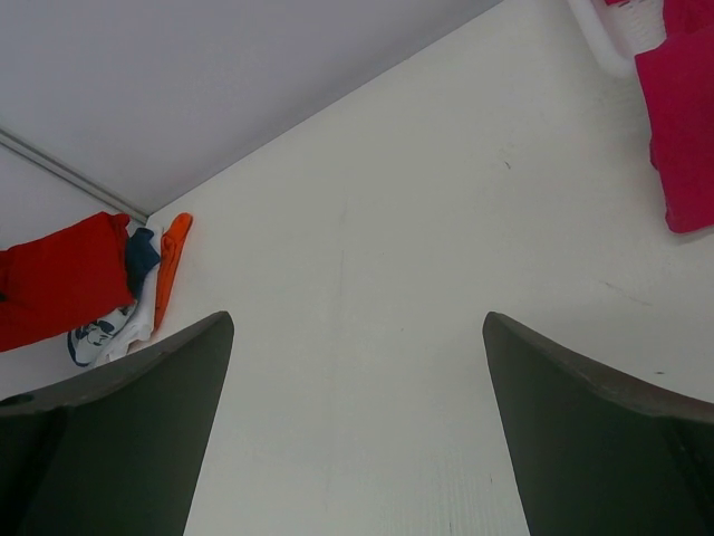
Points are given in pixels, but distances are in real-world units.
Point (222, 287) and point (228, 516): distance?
328 mm.
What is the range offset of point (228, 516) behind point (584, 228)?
86 mm.
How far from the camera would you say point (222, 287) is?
672 mm.
